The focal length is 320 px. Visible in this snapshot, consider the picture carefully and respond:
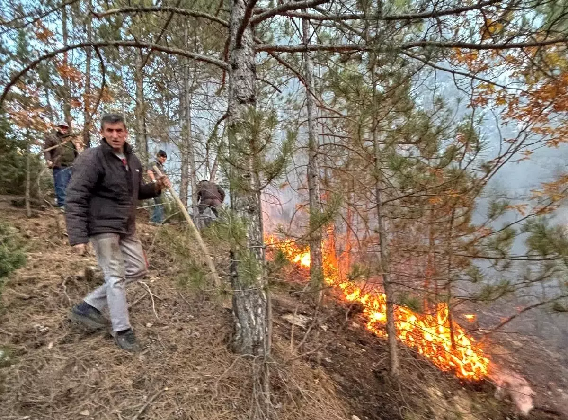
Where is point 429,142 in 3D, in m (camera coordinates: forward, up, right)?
(3.64, 0.76, 1.62)

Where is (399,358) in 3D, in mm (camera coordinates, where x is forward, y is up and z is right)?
(4320, -1976, 1538)

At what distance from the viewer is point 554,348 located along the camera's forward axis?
7.82 metres

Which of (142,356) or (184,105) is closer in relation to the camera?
(142,356)

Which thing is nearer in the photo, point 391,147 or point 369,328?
point 391,147

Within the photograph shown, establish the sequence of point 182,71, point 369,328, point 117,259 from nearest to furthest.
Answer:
point 117,259 < point 369,328 < point 182,71

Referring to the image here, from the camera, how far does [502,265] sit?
3.84 meters

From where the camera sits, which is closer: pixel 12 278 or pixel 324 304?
pixel 12 278

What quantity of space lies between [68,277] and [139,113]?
11.0 feet

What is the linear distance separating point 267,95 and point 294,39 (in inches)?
51.0

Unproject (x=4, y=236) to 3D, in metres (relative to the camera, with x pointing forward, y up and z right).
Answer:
(2.45, -0.20, -2.11)

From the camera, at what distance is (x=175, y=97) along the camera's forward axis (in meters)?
7.63

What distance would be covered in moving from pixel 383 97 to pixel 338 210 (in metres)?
1.90

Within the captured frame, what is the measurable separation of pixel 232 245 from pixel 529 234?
11.2ft

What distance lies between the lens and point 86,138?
5.23m

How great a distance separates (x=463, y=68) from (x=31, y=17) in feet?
14.0

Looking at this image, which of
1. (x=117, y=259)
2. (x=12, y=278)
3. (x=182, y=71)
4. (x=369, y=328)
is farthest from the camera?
(x=182, y=71)

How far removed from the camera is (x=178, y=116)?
8.05 meters

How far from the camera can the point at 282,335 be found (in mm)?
3879

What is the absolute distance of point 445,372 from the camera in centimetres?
472

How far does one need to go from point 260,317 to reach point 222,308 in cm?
100

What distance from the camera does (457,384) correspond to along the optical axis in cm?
459

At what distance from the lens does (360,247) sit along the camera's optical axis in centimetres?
457
